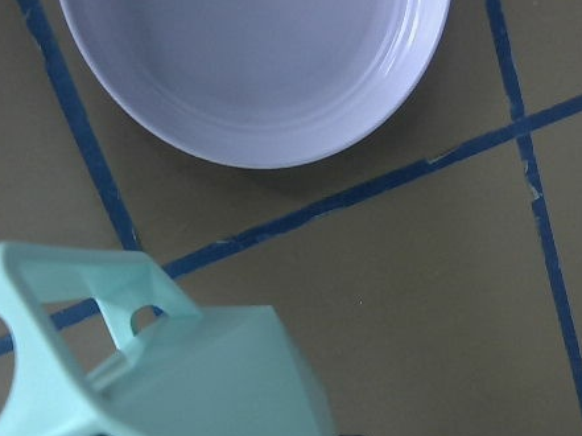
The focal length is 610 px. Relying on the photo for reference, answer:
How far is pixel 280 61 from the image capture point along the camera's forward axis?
12.81 inches

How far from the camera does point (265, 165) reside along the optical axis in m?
0.318

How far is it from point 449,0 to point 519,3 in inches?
2.14

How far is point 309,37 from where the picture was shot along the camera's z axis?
1.068ft

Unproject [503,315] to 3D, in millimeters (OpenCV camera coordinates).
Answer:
(125, 57, 360)

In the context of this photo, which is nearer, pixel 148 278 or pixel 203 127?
pixel 148 278

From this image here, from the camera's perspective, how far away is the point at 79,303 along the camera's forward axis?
332mm

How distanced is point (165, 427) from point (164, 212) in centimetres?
23.2

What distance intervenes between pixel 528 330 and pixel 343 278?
11.8 cm

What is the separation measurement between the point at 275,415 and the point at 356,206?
223 millimetres

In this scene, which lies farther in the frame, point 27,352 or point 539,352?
point 539,352

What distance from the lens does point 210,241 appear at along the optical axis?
0.332 m

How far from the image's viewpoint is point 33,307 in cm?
12.7

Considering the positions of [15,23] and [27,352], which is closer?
[27,352]

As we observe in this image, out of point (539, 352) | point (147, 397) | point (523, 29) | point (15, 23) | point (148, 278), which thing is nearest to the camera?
point (147, 397)

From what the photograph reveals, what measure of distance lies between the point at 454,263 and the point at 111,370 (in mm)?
261

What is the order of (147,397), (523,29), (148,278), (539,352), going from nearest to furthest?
(147,397) → (148,278) → (523,29) → (539,352)

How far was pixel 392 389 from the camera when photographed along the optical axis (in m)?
0.358

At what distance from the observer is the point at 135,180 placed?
12.79 inches

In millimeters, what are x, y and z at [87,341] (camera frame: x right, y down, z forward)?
(-112, 68, 333)

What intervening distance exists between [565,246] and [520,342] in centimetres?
6.2

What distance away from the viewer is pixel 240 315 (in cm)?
16.7

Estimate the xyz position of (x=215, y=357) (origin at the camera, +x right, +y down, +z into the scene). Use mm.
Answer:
(-16, 30, 131)
